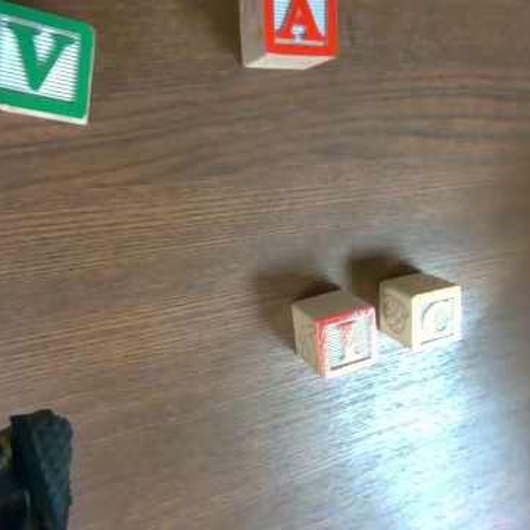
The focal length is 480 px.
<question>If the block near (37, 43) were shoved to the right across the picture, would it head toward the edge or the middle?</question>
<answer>The middle</answer>
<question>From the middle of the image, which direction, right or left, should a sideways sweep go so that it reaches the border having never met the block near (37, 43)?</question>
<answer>Right</answer>
